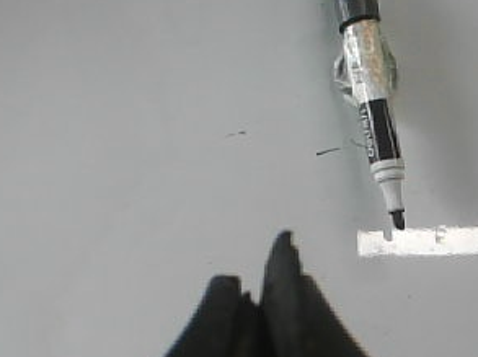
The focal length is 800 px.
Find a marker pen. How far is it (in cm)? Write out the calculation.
Pixel: (364, 72)
Opposite edges: (341, 89), (396, 84)
Size in the image = sqrt((396 - 341)^2 + (89 - 84)^2) = 55 px
Actual size ≈ 2.6 cm
Depth = focal length * actual size / size in the image = 800 * 2.6 / 55 = 37.8 cm
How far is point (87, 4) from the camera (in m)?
0.401
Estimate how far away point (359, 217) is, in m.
0.373
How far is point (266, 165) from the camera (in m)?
0.380
